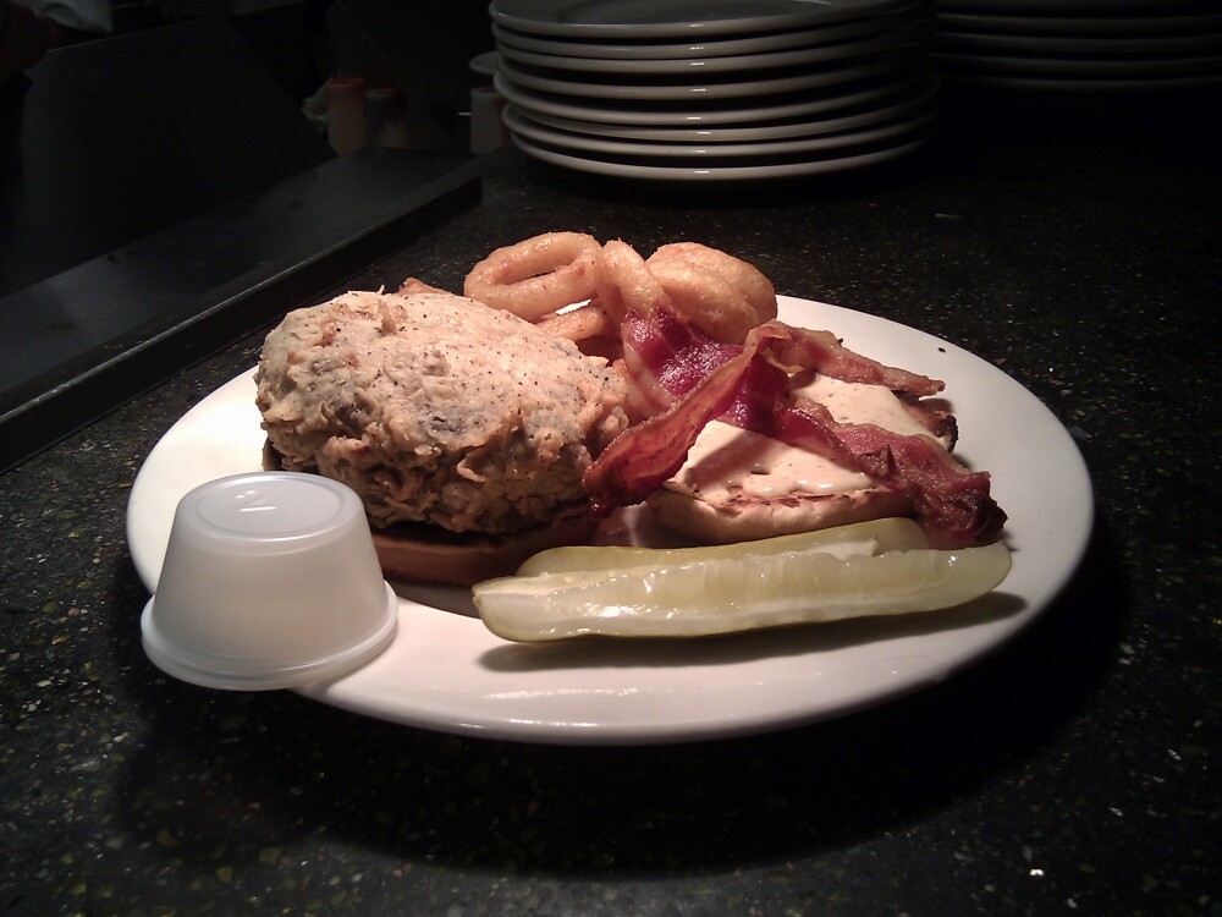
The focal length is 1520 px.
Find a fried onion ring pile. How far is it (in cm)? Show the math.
Pixel: (622, 287)
Opposite edges: (413, 280), (772, 295)
Apparent span = √((772 − 413)² + (295 − 280)²) = 359 px
True span ≈ 12.6 cm
Distance = focal length × true span / apparent span = 1520 × 12.6 / 359 = 53.3 cm
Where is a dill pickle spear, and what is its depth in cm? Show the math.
Pixel: (737, 592)
Opposite edges: (480, 614), (1008, 570)
Apparent span = √((1008 − 480)² + (614 − 570)²) = 530 px
True span ≈ 13.2 cm
Distance = focal length × true span / apparent span = 1520 × 13.2 / 530 = 37.9 cm
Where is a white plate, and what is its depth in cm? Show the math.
Pixel: (684, 671)
Opposite edges: (135, 620), (1080, 554)
Apparent span = √((1080 − 135)² + (620 − 554)²) = 947 px
True span ≈ 23.3 cm
Distance = focal length × true span / apparent span = 1520 × 23.3 / 947 = 37.4 cm
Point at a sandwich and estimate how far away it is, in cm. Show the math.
Pixel: (439, 427)
Opposite edges: (263, 357), (582, 486)
Apparent span = √((582 − 263)² + (486 − 357)²) = 344 px
True span ≈ 9.7 cm
Distance = focal length × true span / apparent span = 1520 × 9.7 / 344 = 42.9 cm
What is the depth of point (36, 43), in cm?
65.5
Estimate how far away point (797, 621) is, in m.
0.373
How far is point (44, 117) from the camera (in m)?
0.698
